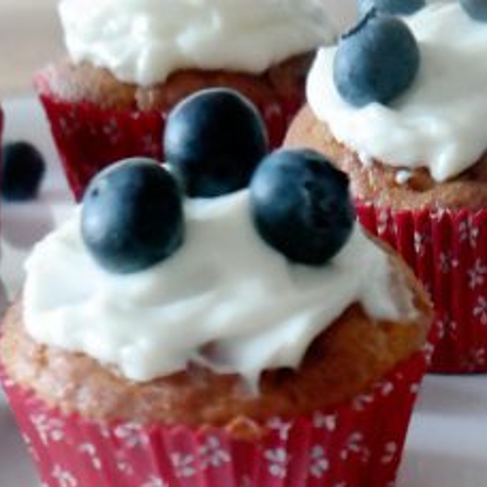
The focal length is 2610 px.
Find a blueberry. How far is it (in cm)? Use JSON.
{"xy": [133, 216], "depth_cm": 40.9}
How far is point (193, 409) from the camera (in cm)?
42.1
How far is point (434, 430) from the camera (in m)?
0.473
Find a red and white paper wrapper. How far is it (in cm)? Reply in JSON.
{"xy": [221, 477], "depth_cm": 42.8}
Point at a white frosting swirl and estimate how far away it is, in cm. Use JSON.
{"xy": [199, 297], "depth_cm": 41.7}
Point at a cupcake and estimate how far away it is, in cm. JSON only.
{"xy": [214, 355], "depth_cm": 42.1}
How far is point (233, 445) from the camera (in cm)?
42.2
